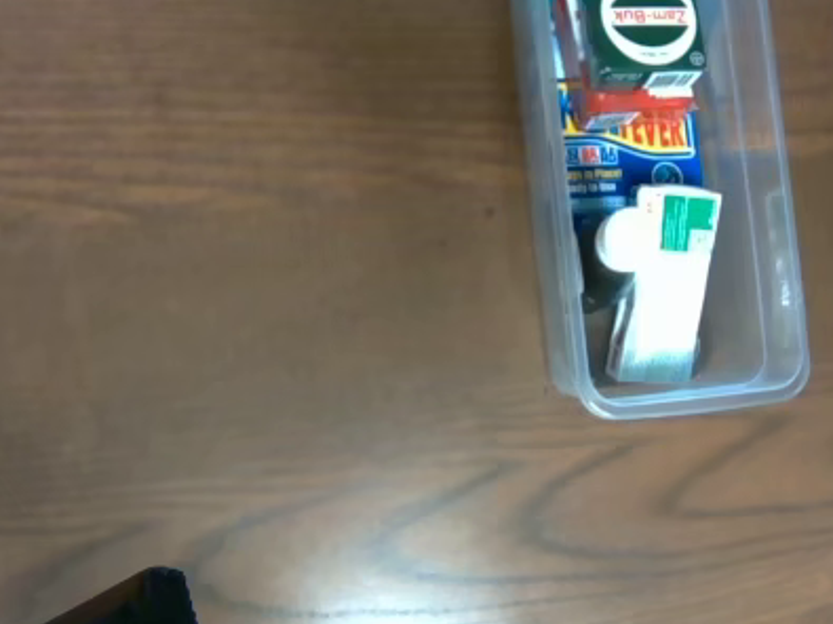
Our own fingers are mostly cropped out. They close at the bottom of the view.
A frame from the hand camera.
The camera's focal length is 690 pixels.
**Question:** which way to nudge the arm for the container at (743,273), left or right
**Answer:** right

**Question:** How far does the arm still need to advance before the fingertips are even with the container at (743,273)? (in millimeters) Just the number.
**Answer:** 326

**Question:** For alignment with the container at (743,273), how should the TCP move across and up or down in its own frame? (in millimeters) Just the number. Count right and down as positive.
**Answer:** 146, 65

